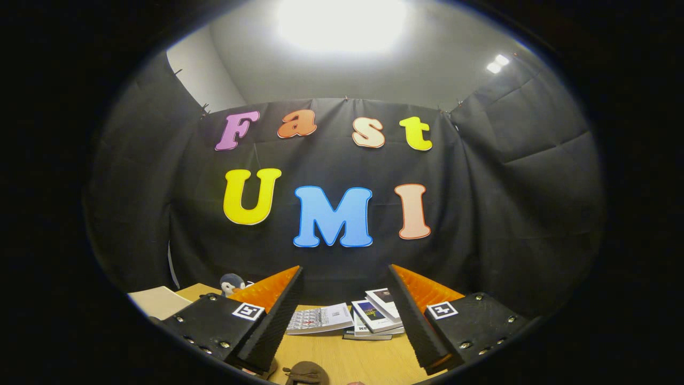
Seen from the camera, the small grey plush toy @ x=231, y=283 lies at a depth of 18.2 inches.
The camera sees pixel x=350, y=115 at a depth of 36.4 inches.
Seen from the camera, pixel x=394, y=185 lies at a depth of 32.4 inches.
